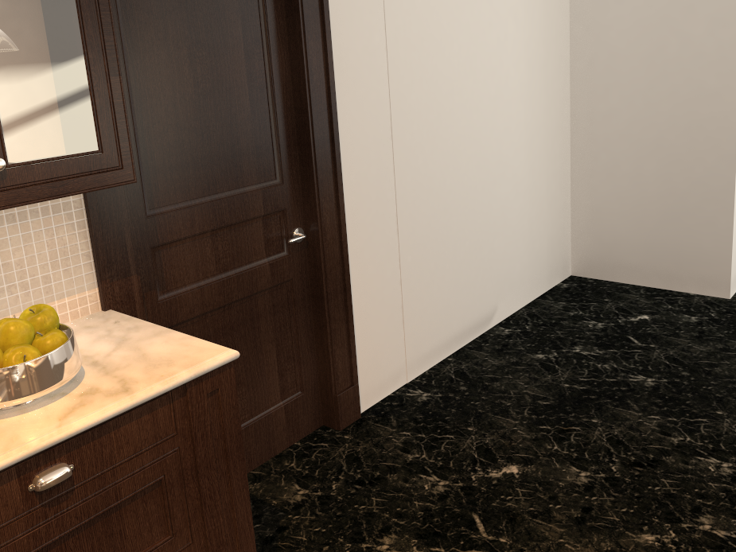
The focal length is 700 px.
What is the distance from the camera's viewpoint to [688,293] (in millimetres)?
4563

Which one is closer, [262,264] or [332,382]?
[262,264]

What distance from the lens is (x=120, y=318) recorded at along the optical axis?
215 centimetres

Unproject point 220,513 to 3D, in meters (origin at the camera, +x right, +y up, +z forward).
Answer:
(-0.39, -0.63, 1.93)

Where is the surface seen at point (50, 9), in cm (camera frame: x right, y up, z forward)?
(-78, 65, 166)

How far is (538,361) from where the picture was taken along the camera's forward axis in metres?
3.76

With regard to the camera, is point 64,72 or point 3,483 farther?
point 64,72

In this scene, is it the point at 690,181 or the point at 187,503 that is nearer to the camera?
the point at 187,503

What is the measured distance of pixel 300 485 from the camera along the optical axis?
286cm

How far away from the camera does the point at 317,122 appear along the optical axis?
9.32ft

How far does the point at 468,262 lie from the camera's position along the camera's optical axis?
12.9 feet

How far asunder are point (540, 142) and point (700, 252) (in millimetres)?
1213

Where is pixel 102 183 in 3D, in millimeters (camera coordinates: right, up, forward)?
(-704, 245, 1842)

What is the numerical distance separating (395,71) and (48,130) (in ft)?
6.06

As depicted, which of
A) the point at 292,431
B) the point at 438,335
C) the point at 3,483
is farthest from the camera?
the point at 438,335

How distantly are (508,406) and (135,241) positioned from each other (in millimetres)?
1874

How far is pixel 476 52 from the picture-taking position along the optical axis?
370cm

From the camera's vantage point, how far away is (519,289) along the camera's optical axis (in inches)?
176

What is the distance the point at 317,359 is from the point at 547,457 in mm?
1054

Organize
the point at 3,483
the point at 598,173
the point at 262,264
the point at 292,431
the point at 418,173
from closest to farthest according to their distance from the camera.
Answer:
the point at 3,483
the point at 262,264
the point at 292,431
the point at 418,173
the point at 598,173

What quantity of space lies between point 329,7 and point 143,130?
0.95 metres

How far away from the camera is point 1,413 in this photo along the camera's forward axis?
5.28 feet

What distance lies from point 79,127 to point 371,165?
62.6 inches
